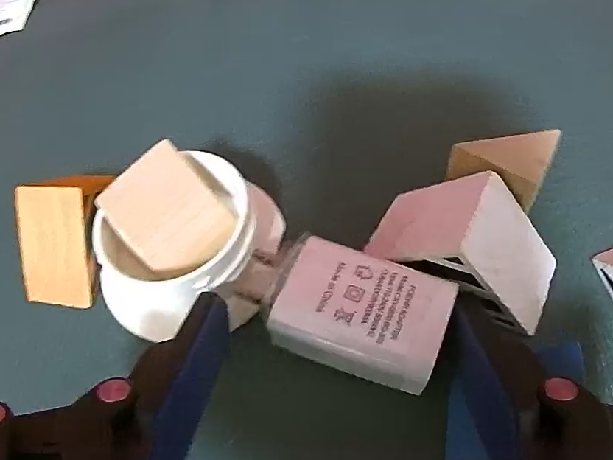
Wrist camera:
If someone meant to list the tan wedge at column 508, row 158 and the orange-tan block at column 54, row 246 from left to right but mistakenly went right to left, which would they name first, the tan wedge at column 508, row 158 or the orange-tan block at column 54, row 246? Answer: The tan wedge
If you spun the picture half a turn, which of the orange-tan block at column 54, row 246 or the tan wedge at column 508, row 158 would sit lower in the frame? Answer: The tan wedge
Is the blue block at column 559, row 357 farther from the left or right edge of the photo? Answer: Left
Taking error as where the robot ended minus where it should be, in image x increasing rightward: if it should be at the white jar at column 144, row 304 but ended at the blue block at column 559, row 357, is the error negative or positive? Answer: Positive
